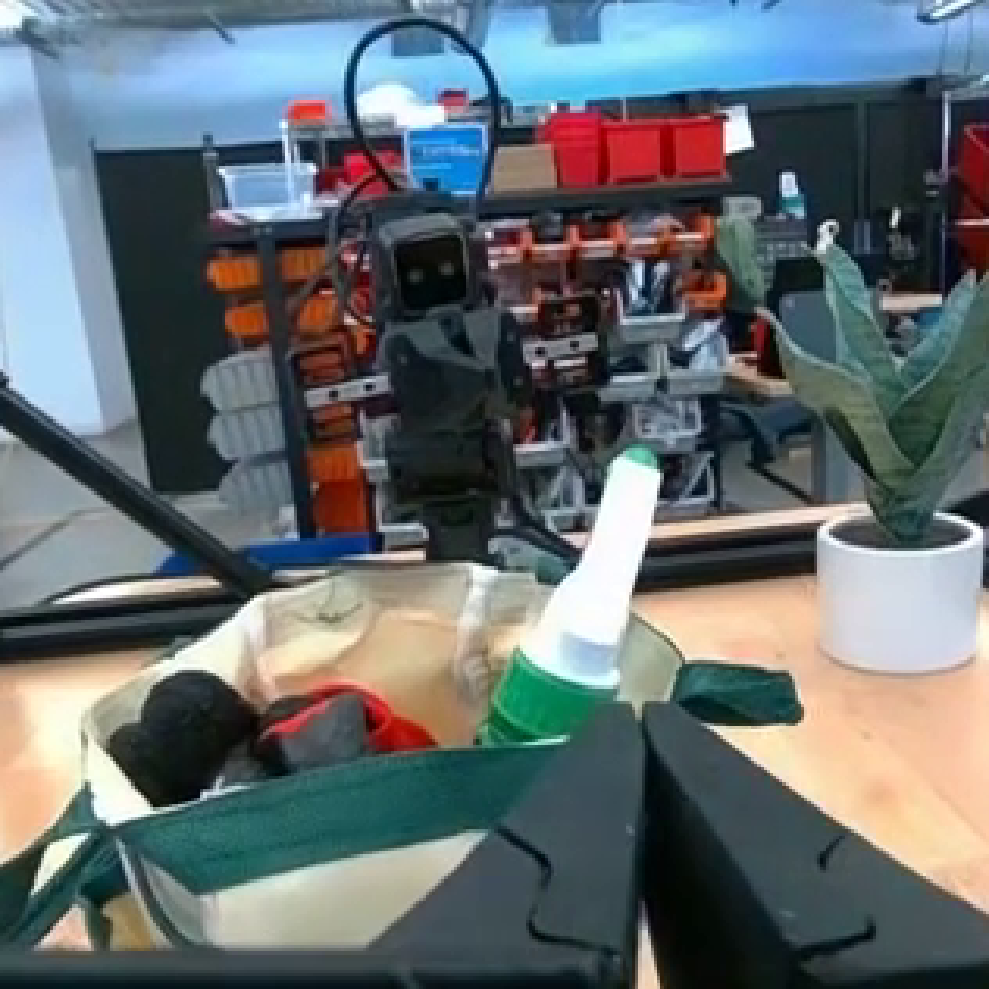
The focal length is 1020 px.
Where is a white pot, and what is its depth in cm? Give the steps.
Location: (896, 593)
Edges: (818, 593), (978, 593)
Span in the image = 978 − 818 = 160 px
True span ≈ 8.9 cm
Depth = focal length × true span ÷ span in the image = 1020 × 8.9 ÷ 160 = 56.7 cm
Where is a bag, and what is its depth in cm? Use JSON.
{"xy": [286, 862], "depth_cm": 21.8}
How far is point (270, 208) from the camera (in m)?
2.629
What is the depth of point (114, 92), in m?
4.727
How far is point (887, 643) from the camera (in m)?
0.587
